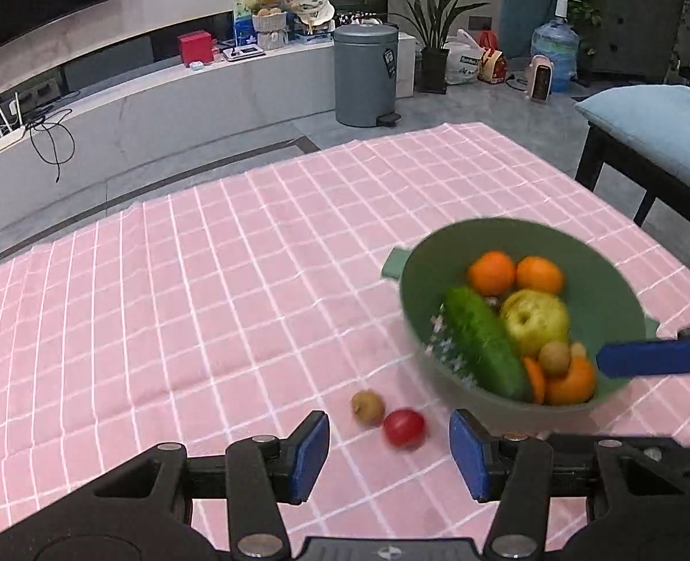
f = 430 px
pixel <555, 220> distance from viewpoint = 20 inches
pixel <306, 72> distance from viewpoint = 65 inches
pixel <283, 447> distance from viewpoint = 4 inches
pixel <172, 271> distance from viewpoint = 18 inches
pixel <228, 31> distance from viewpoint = 65 inches
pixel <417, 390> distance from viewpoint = 13 inches
